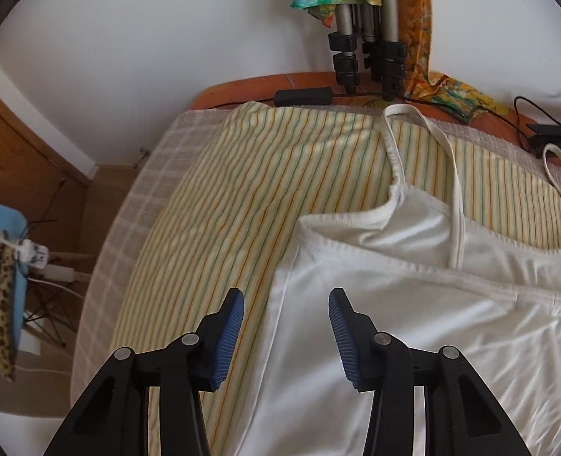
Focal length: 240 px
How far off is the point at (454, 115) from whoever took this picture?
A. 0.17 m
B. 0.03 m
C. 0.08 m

A

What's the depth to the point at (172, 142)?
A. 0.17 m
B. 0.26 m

B

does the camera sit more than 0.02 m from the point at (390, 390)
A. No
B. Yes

B

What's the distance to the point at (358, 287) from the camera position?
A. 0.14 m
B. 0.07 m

A

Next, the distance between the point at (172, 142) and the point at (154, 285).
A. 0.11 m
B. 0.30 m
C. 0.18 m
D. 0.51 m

C

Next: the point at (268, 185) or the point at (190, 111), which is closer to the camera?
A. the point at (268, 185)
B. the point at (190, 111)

A

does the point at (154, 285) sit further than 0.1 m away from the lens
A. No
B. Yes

B

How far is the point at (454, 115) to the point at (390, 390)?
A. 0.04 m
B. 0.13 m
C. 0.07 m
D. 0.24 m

D

